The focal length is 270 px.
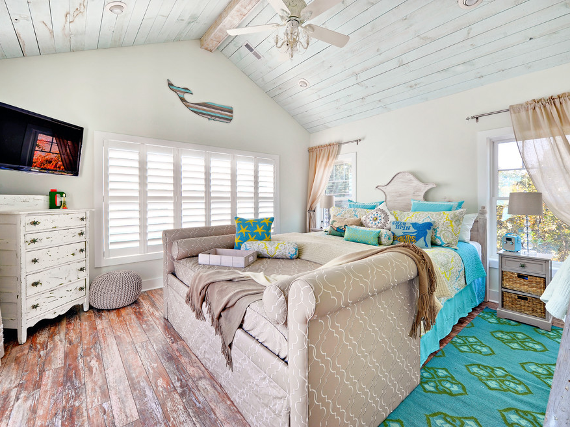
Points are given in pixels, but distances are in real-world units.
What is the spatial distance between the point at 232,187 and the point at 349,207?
184 cm

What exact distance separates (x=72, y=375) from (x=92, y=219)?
192 cm

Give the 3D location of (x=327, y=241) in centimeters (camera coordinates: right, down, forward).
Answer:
(45, 30, 287)

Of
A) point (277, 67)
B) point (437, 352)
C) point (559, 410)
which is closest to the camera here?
point (559, 410)

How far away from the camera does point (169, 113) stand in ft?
12.2

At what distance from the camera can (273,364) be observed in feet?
3.88

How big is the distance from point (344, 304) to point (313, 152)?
4328 millimetres

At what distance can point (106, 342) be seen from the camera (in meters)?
2.18

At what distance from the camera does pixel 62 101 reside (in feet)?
9.68

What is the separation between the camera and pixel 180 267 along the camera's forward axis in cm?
230

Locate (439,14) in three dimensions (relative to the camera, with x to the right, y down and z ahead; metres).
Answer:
(1.43, -1.85, 2.54)

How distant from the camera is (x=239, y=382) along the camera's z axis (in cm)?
145

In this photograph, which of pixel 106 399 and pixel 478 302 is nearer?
pixel 106 399

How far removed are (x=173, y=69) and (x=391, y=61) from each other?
2835 millimetres

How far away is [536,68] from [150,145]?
4.37m

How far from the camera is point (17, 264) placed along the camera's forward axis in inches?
84.4

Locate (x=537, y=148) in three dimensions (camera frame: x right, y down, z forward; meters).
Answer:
(2.46, -0.63, 2.67)

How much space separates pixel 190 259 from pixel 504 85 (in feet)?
12.1

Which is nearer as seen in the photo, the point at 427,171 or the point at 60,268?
the point at 60,268

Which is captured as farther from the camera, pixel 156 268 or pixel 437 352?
pixel 156 268

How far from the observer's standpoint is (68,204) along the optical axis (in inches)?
119

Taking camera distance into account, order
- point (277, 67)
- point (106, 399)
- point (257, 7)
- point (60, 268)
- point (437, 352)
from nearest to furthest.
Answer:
1. point (106, 399)
2. point (437, 352)
3. point (60, 268)
4. point (257, 7)
5. point (277, 67)

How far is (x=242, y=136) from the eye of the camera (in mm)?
4410
